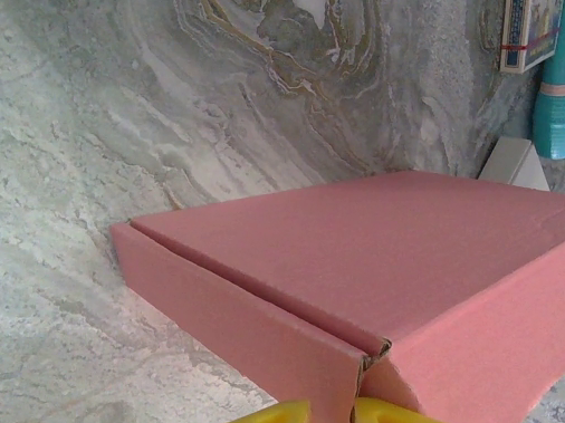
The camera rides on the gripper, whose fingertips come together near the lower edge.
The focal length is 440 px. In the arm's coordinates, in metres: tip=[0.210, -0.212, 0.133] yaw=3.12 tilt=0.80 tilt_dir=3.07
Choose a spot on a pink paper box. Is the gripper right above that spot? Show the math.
Pink paper box: pixel (442, 296)
Where the gripper would land: (103, 247)
Error right in the picture ≈ 0.040 m
Error up in the picture ≈ 0.013 m, ignoring height (the point only appears below the landing spot because of the viewpoint)
Picture right, in the arm's axes = (cos(yaw), sin(yaw)) = (cos(3.12), sin(3.12)) = (-1.000, 0.022)
Picture up, in the arm's axes = (-sin(yaw), cos(yaw)) = (-0.022, -1.000)
Move = error right · picture right + error up · picture up = 0.040 · (-1.000, 0.022) + 0.013 · (-0.022, -1.000) = (-0.040, -0.012) m
New position = tip + move = (0.210, -0.212) + (-0.040, -0.012) = (0.170, -0.224) m
Length of the move = √((-0.040)² + (-0.012)²) = 0.042 m
Lined up (within 0.02 m)? 0.042 ≥ 0.02, so no
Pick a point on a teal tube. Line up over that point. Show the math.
Teal tube: pixel (561, 112)
Where the gripper would land: (103, 247)
Error right in the picture ≈ 0.379 m
Error up in the picture ≈ 0.007 m
Picture right, in the arm's axes = (cos(yaw), sin(yaw)) = (cos(3.12), sin(3.12)) = (-1.000, 0.022)
Picture up, in the arm's axes = (-sin(yaw), cos(yaw)) = (-0.022, -1.000)
Move = error right · picture right + error up · picture up = 0.379 · (-1.000, 0.022) + 0.007 · (-0.022, -1.000) = (-0.379, 0.001) m
New position = tip + move = (0.210, -0.212) + (-0.379, 0.001) = (-0.169, -0.211) m
Length of the move = √((-0.379)² + 0.001²) = 0.379 m
Lined up already (within 0.02 m)? 0.379 ≥ 0.02, so no
